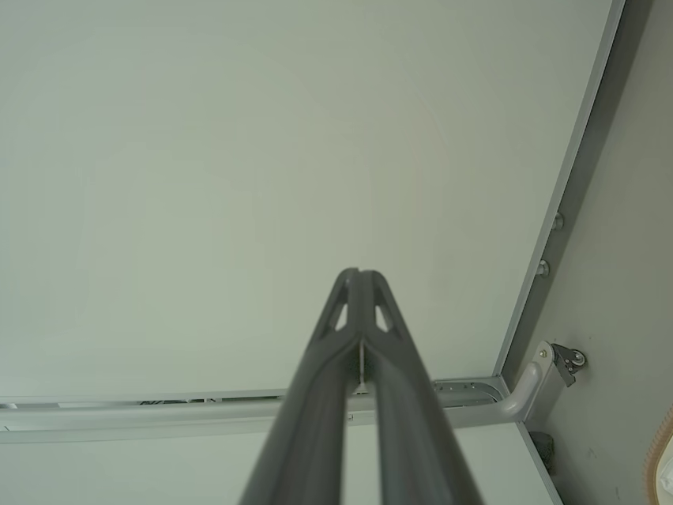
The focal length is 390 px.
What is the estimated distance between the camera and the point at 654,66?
1.755 feet

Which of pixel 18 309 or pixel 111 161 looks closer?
pixel 111 161

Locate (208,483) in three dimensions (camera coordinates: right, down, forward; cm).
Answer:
(-22.7, 41.3, 69.5)

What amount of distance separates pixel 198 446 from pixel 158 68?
26.24 inches

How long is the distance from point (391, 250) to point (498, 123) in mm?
278

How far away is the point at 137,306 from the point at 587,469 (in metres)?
0.900

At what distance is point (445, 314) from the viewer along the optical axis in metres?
0.807

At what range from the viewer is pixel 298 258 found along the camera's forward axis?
0.717 meters

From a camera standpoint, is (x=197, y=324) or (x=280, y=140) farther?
(x=197, y=324)

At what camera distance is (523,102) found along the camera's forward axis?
58.3 centimetres

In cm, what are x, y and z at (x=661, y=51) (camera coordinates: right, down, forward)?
(46.4, -28.7, 51.9)

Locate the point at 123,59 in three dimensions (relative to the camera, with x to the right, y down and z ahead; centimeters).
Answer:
(-29.3, -26.6, 53.1)

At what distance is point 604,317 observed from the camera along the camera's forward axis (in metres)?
0.652

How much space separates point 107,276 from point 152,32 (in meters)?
0.425

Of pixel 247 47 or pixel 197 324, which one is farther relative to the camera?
pixel 197 324

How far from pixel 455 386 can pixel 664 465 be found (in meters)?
0.551

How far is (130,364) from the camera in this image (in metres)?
0.834

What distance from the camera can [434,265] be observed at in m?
0.741

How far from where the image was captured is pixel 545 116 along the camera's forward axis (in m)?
0.596

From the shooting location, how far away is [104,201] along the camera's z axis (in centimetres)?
63.4

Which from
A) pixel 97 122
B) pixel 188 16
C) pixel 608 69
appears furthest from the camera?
pixel 608 69

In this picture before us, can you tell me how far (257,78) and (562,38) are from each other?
1.452 ft

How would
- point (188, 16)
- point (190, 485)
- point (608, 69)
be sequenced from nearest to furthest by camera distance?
point (188, 16) → point (608, 69) → point (190, 485)
